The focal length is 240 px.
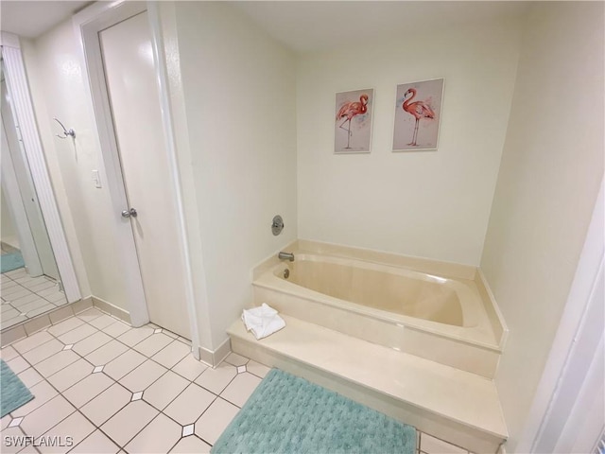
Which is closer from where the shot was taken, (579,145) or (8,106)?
(579,145)

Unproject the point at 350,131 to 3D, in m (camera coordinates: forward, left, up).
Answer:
(1.90, -0.38, 0.75)

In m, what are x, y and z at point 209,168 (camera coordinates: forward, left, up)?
(1.31, 0.51, 0.32)

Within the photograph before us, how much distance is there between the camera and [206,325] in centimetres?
150

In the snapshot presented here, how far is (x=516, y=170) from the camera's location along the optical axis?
1269 millimetres

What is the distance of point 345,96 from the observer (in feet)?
6.08

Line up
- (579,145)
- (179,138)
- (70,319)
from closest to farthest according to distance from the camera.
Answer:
1. (579,145)
2. (179,138)
3. (70,319)

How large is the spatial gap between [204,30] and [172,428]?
1969 millimetres

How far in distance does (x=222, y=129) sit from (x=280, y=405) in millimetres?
1543

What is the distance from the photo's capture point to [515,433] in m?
0.94

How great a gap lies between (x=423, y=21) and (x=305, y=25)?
2.33 ft

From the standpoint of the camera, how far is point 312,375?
4.61 feet

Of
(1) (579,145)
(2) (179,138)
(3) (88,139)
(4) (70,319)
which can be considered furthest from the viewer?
(4) (70,319)

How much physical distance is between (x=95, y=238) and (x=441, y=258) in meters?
2.69

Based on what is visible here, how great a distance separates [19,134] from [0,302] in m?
1.31

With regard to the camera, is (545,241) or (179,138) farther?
(179,138)

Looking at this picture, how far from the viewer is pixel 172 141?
122 cm

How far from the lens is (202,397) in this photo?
1.34 meters

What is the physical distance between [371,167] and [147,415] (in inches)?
82.2

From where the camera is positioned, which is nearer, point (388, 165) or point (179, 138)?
point (179, 138)

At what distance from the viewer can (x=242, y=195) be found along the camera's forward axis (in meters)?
1.58

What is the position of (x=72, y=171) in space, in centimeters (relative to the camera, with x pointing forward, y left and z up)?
(177, 169, 41)

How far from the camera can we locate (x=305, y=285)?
2186 millimetres
